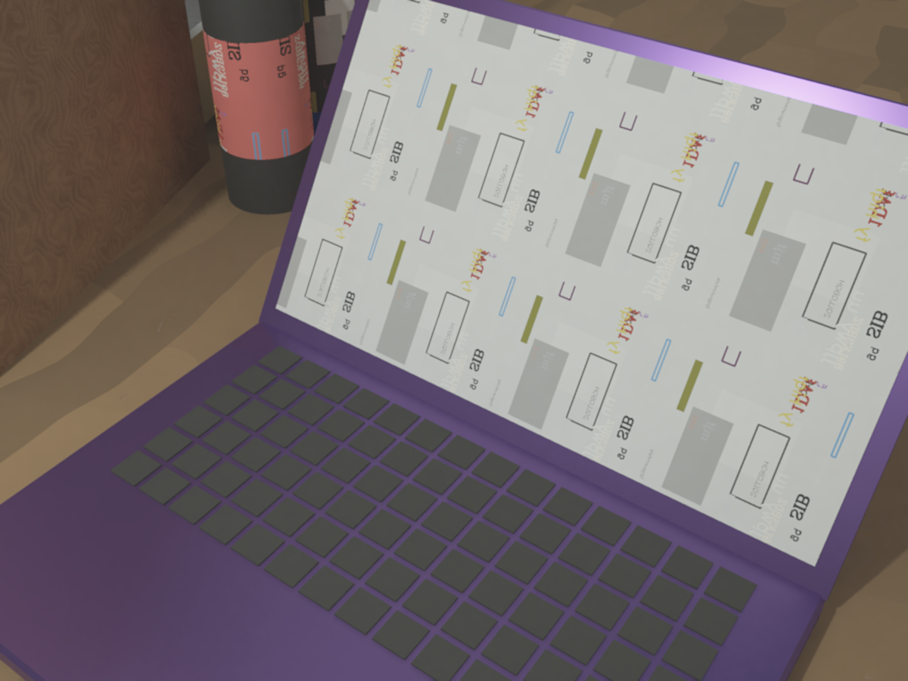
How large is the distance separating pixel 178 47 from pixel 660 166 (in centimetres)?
35.3

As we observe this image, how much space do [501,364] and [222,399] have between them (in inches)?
5.45

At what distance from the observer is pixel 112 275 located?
59.8cm

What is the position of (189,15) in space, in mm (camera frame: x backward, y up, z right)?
(-829, 268, -218)

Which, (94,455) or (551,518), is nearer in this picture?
(551,518)

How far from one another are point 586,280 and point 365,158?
0.448ft

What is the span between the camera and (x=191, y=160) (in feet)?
2.24

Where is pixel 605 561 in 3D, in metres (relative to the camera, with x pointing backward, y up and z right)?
(-0.419, -0.092, 0.063)

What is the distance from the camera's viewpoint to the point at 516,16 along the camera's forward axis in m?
0.47

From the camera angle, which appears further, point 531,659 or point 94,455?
point 94,455

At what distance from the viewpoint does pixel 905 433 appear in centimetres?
49.7

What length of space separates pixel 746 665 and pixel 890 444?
0.10 meters

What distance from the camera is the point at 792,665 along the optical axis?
38.3 centimetres

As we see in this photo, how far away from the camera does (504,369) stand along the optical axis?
0.47 metres

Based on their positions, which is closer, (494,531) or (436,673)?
(436,673)

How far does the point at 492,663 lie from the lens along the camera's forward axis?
380 millimetres

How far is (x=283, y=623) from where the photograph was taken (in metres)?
0.39
